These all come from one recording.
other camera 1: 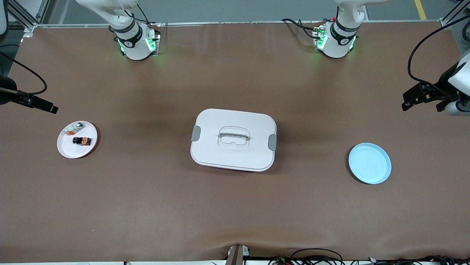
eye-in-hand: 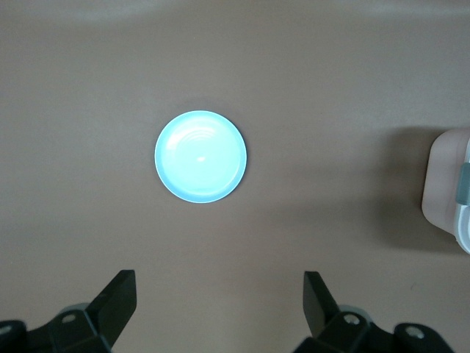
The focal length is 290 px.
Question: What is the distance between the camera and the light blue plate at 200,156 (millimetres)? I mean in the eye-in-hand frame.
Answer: 584 mm

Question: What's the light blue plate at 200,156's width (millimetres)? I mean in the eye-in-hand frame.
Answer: 188 mm

